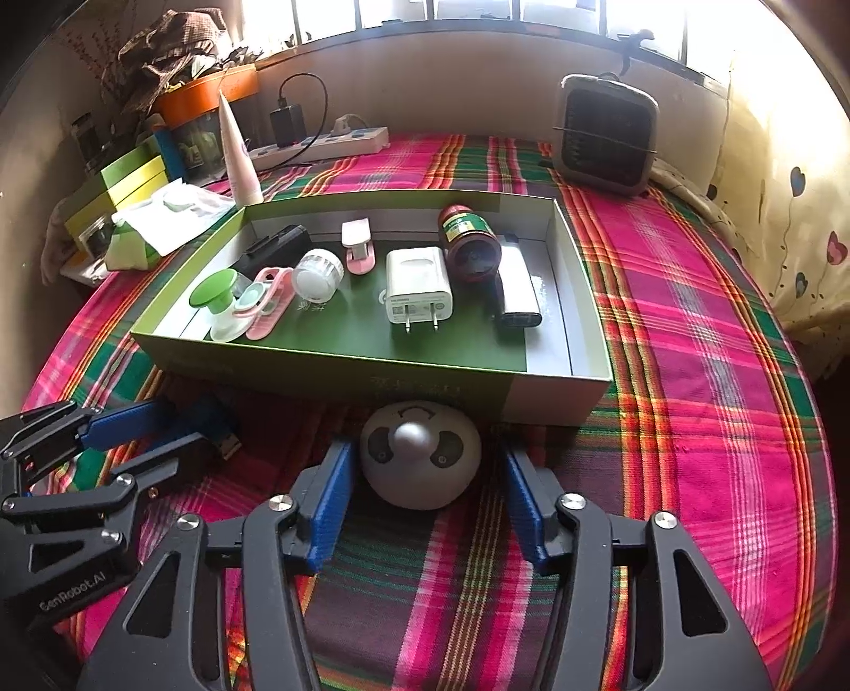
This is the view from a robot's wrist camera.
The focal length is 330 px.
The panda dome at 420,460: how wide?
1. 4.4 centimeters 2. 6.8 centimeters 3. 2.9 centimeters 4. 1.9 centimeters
1. 4.4 centimeters
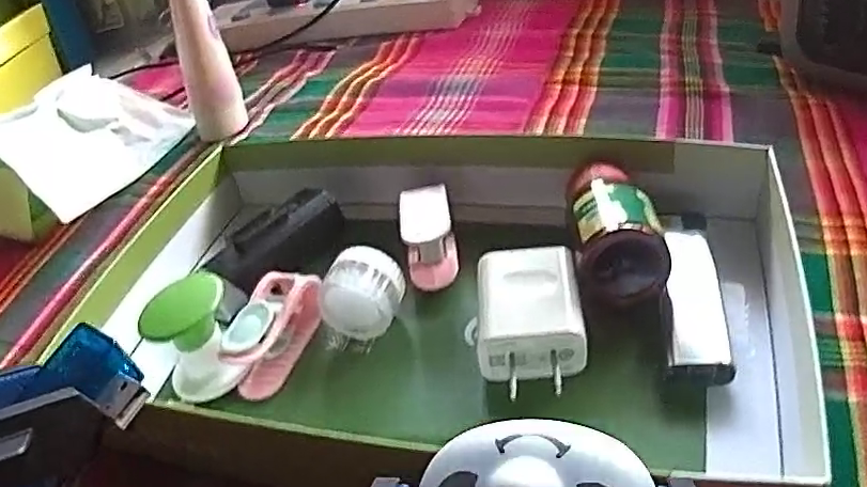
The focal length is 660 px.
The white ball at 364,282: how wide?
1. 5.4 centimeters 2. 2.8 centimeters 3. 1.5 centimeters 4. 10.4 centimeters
2. 2.8 centimeters
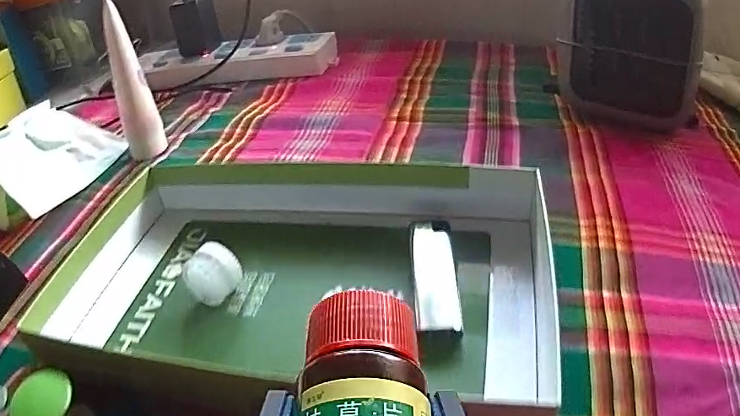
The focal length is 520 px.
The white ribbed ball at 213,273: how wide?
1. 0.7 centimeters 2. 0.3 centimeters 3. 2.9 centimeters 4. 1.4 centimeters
3. 2.9 centimeters
